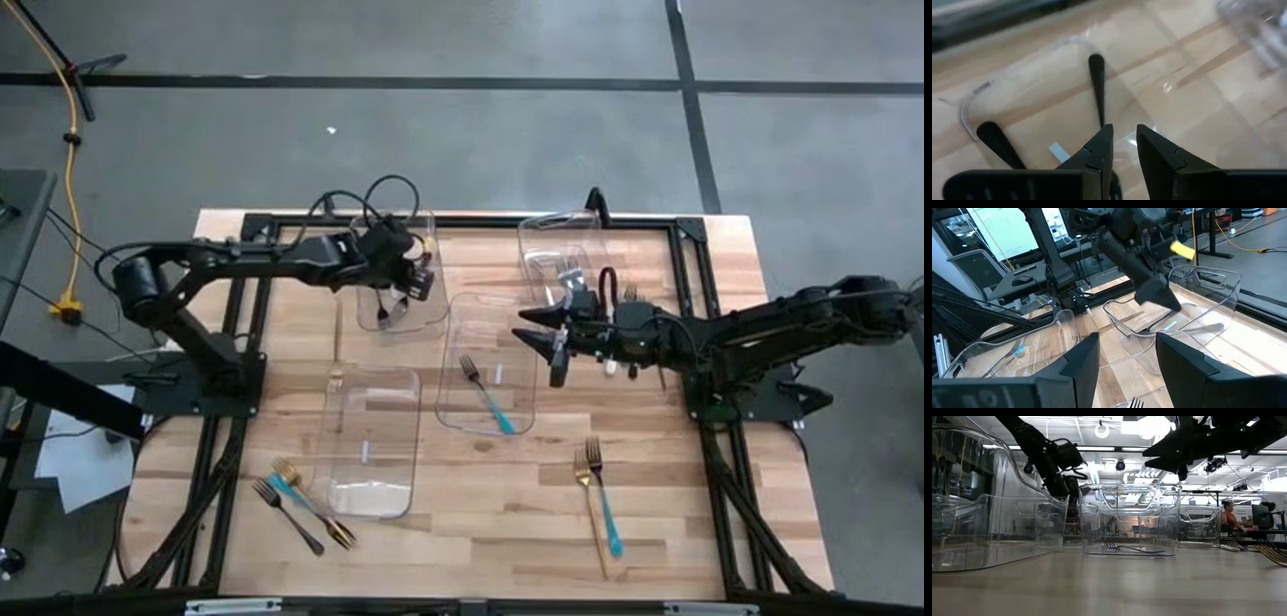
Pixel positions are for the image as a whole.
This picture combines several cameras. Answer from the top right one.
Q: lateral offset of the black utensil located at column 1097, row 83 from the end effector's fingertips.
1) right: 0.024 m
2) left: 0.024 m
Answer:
2
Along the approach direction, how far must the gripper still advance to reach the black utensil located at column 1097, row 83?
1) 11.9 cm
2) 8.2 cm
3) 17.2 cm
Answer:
2
